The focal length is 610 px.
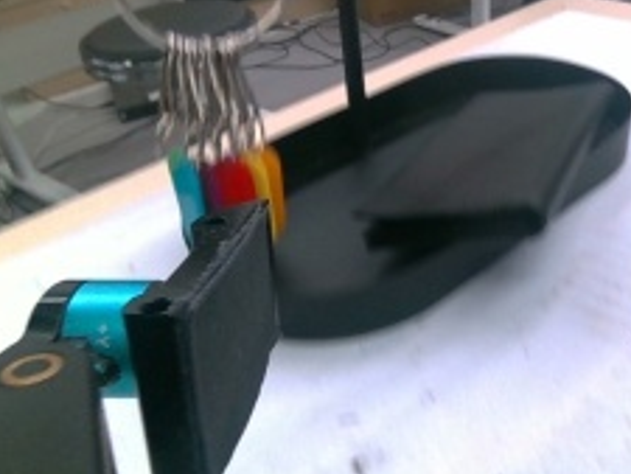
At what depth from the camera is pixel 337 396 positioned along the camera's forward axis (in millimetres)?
250

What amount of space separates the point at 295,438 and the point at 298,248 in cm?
12.1

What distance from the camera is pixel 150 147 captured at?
193.6 cm

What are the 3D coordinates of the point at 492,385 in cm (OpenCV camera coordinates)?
(7.1, 6.0, 23.9)

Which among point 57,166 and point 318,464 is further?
point 57,166

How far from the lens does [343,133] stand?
1.324ft

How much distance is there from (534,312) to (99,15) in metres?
1.754

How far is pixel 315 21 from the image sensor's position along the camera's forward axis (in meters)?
2.763

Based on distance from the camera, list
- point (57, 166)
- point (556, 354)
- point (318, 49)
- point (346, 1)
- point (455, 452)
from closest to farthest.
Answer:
point (455, 452)
point (556, 354)
point (346, 1)
point (57, 166)
point (318, 49)

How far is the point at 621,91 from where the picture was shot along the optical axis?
367mm

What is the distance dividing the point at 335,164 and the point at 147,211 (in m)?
0.121

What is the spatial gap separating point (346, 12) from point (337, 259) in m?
0.149

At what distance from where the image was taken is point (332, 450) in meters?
0.230

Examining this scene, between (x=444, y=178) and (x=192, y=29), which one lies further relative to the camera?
(x=192, y=29)

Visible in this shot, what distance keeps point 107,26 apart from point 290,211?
0.970 metres

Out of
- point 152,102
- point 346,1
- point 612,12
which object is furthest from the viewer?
point 152,102

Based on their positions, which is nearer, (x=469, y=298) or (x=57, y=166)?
(x=469, y=298)

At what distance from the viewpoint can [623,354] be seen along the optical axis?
0.237 metres

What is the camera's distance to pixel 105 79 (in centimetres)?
109.5

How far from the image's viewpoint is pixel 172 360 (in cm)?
7.4

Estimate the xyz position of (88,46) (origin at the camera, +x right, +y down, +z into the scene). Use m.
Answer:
(-0.386, -0.329, 1.115)

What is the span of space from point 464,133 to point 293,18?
103.22 inches

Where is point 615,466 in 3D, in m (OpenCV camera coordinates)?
(0.105, 0.081, 0.200)
